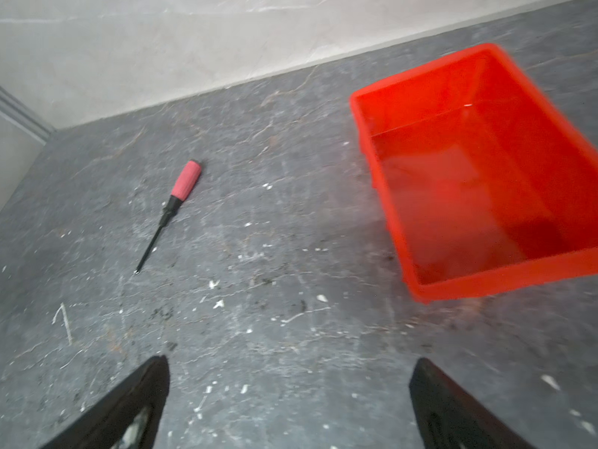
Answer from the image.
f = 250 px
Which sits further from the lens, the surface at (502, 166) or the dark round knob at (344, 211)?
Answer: no dark round knob in this image
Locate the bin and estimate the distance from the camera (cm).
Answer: (528, 280), 15 centimeters
